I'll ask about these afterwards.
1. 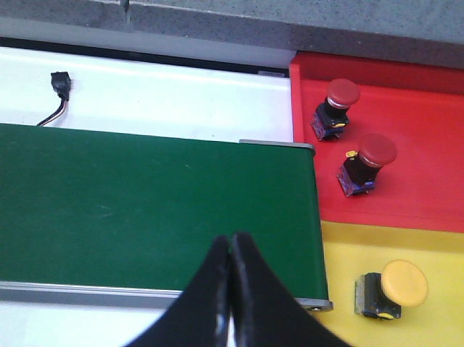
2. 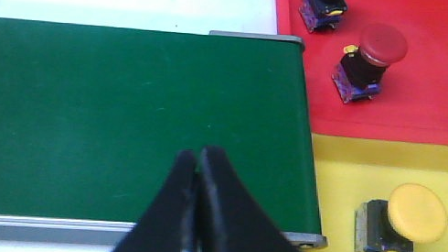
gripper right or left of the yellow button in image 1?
Left.
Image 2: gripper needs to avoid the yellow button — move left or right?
Left.
